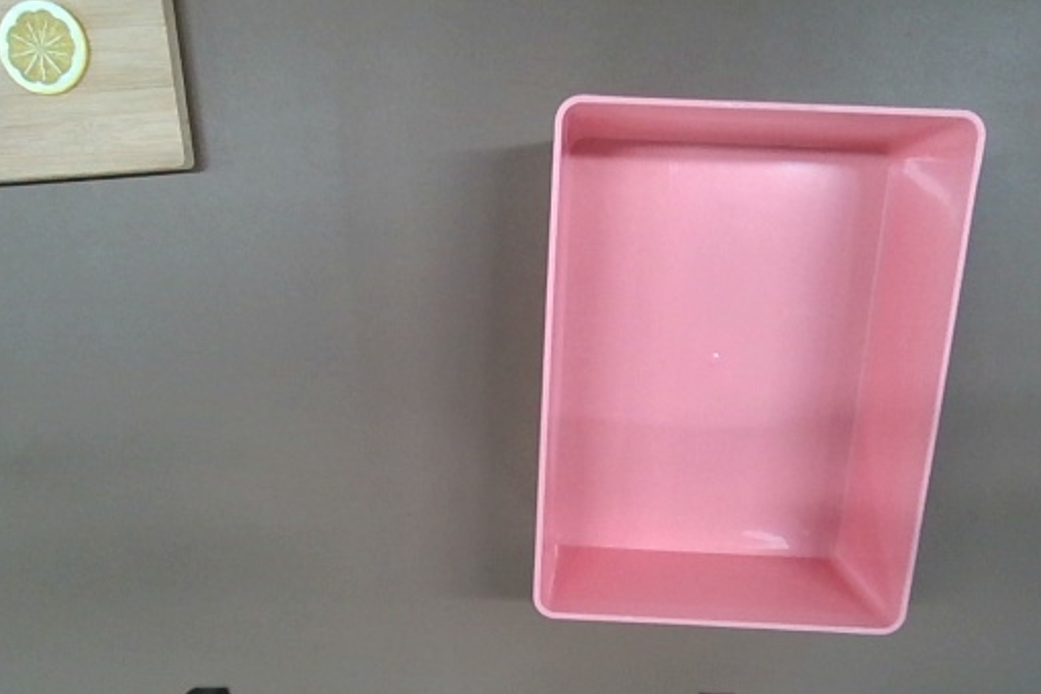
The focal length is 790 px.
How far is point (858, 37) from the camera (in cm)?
51.9
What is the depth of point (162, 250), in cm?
56.8
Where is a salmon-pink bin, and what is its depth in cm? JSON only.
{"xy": [756, 256], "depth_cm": 55.4}
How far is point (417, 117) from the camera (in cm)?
54.1
